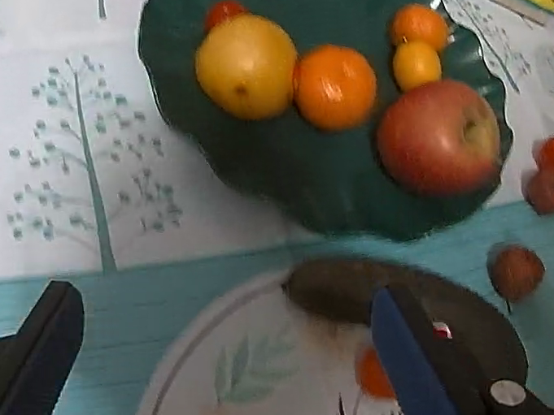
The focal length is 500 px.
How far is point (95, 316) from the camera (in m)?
0.21
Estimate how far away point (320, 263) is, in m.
0.22
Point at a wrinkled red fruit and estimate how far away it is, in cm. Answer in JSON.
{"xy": [516, 270], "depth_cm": 23.3}
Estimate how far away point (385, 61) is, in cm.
31.9
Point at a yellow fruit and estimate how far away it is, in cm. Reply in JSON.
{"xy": [245, 61], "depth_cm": 23.7}
